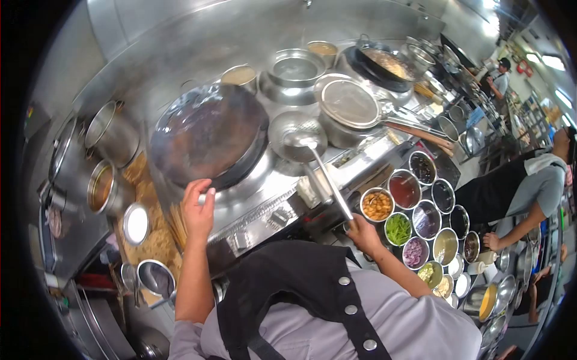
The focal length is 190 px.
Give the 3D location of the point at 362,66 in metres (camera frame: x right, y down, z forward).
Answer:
(0.329, -0.638, 0.900)

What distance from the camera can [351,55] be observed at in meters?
0.92

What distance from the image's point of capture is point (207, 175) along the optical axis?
0.53 metres

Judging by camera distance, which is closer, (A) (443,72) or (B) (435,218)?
(B) (435,218)

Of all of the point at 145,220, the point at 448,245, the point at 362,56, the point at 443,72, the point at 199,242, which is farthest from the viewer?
the point at 443,72

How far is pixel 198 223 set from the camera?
318mm

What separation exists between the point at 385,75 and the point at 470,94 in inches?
44.13

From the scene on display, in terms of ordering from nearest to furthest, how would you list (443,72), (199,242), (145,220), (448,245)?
(199,242)
(145,220)
(448,245)
(443,72)

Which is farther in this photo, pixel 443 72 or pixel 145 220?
pixel 443 72

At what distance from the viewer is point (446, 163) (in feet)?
5.80

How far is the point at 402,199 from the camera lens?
27.39 inches

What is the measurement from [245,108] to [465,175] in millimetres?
2669

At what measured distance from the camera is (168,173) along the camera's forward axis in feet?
1.66

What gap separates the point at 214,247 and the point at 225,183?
0.760ft

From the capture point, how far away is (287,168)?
2.494 ft

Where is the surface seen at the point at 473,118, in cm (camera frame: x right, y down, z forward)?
(180.3, -62.4, 128.9)

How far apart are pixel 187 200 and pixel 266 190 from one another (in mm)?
416

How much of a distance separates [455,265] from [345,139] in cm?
84.5

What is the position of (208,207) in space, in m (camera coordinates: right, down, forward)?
(-0.200, 0.063, 0.342)

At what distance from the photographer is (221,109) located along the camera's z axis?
0.65 meters

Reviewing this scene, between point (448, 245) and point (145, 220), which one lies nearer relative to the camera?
point (145, 220)

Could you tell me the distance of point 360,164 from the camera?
71.8 cm

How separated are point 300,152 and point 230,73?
578 mm
